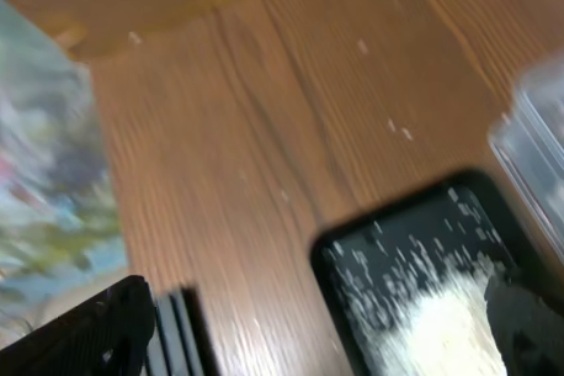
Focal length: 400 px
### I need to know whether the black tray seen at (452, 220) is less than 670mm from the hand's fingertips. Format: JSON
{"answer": true}

